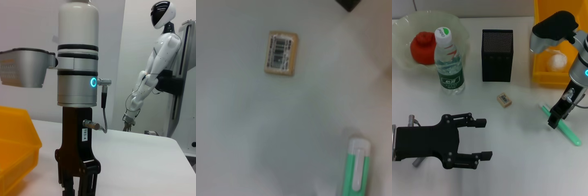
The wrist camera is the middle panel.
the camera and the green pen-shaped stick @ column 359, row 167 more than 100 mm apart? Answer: yes
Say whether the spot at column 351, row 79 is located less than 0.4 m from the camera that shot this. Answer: yes
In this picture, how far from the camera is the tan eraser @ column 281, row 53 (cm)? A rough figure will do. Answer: about 19 cm
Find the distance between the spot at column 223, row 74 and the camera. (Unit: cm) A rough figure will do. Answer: about 20 cm
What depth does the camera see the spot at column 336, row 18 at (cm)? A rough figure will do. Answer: about 20 cm
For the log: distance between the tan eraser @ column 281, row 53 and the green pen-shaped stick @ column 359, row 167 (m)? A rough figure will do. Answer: about 0.10 m
